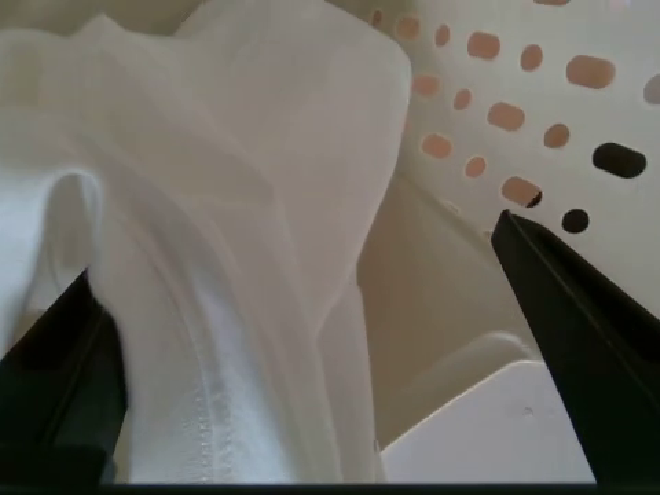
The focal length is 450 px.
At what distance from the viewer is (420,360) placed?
0.224m

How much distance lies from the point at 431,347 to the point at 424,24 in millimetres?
207

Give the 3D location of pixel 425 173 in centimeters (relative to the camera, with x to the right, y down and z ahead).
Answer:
(6.0, -4.7, 29.0)

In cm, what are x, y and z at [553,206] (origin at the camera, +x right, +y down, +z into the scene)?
(11.5, -2.1, 24.1)

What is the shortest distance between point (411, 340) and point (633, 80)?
15.9cm

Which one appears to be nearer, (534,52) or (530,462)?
(534,52)

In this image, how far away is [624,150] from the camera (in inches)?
8.65

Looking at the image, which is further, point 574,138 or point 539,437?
point 539,437

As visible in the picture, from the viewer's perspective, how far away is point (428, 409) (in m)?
0.211

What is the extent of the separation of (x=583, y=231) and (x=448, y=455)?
0.431 metres

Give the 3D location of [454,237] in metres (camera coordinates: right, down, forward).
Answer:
(0.069, -0.006, 0.258)

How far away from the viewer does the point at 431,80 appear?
294 mm

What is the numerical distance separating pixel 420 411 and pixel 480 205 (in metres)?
0.122

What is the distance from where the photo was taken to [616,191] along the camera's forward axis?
0.221m

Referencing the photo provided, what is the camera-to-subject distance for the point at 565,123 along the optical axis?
0.781 feet

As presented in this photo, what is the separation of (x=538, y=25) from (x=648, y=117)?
0.243ft

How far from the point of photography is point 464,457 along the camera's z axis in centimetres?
56.0

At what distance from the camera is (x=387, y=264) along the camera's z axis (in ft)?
0.841

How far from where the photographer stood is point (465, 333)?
0.750 ft

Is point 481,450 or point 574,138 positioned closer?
point 574,138

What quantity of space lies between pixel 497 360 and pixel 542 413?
38.6 centimetres
